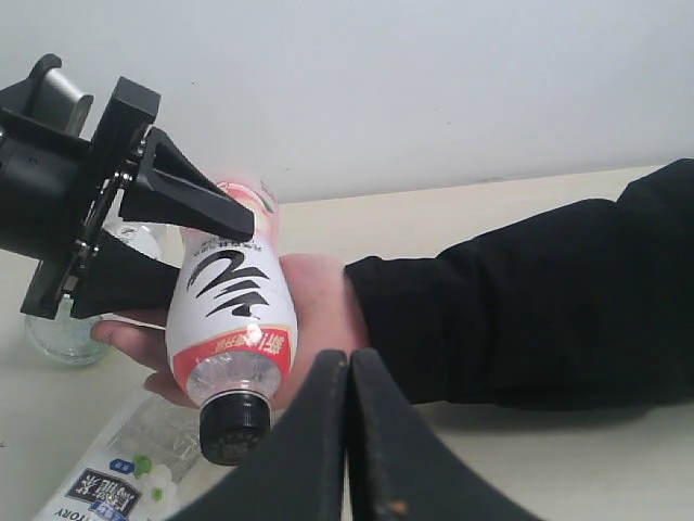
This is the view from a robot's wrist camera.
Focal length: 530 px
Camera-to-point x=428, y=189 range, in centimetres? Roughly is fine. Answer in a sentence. It's about 66 centimetres away.
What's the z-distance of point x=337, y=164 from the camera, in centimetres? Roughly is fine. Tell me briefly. About 67 centimetres from the camera.
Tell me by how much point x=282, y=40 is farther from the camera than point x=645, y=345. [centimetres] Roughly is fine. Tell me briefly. Close to 31 centimetres.
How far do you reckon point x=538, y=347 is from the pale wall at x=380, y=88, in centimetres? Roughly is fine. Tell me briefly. Just about 41 centimetres.
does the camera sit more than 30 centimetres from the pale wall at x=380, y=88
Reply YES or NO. YES
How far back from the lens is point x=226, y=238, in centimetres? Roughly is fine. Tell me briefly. Depth: 25 centimetres.
